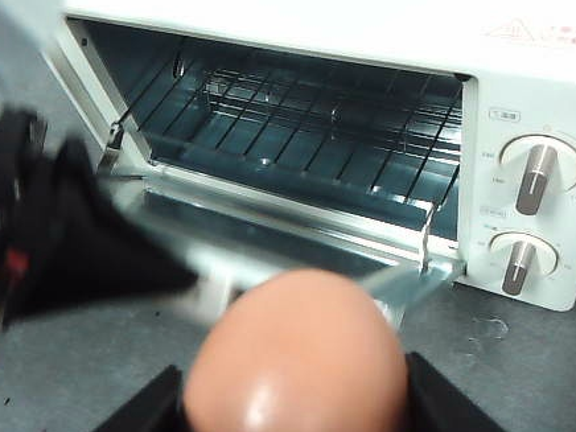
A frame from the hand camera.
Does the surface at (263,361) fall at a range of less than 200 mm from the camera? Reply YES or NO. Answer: YES.
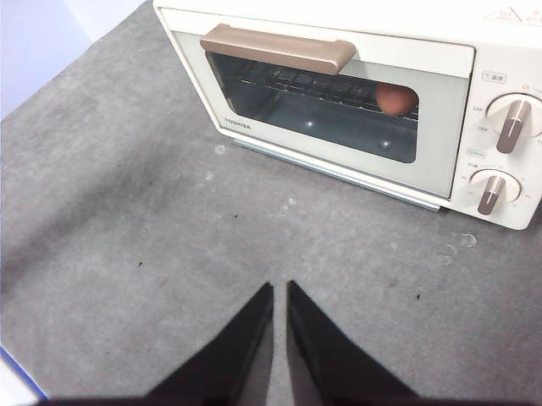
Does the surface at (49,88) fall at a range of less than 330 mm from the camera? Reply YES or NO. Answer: NO.
